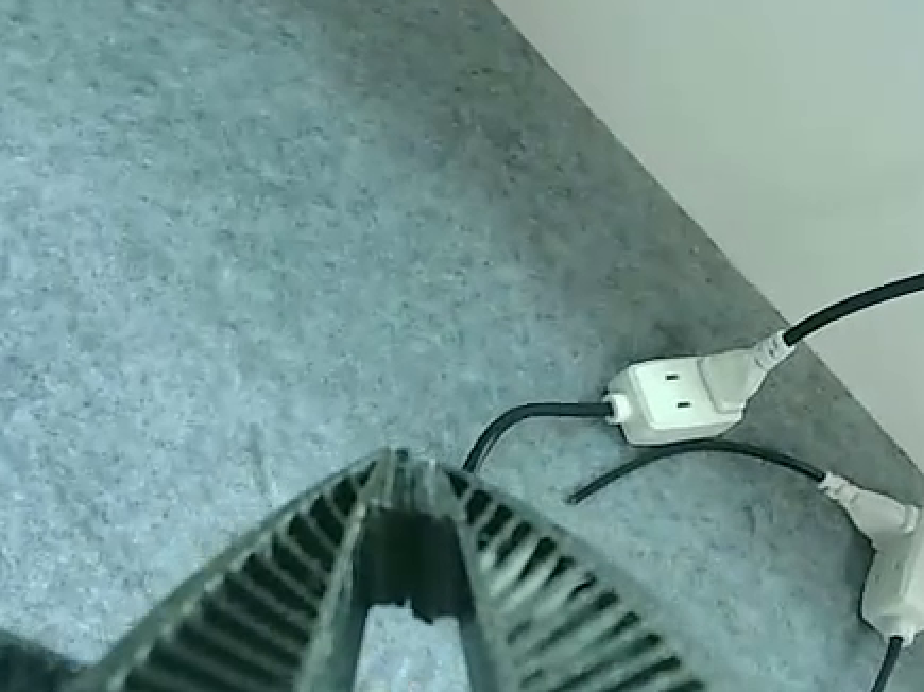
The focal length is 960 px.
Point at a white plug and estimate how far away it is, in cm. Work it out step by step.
Pixel: (916, 542)
Edge pixels: (860, 612), (898, 504)
Apparent size = sqrt((898 - 860)**2 + (612 - 504)**2) = 114 px
True size ~ 4.3 cm
Depth = focal length * true size / apparent size = 960 * 4.3 / 114 = 36.2 cm
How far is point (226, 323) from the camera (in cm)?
29.6
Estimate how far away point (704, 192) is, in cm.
44.3
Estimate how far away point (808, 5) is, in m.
0.376
